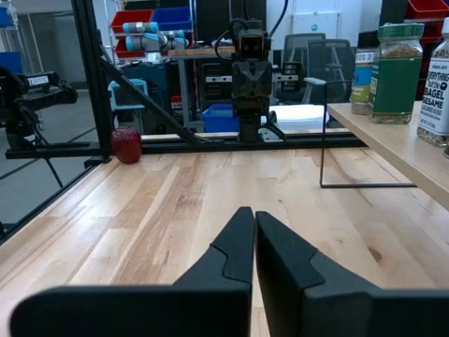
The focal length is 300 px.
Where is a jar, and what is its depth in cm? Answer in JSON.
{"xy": [398, 56], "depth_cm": 32.9}
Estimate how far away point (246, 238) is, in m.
0.080
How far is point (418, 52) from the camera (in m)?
0.325
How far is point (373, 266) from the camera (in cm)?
34.9
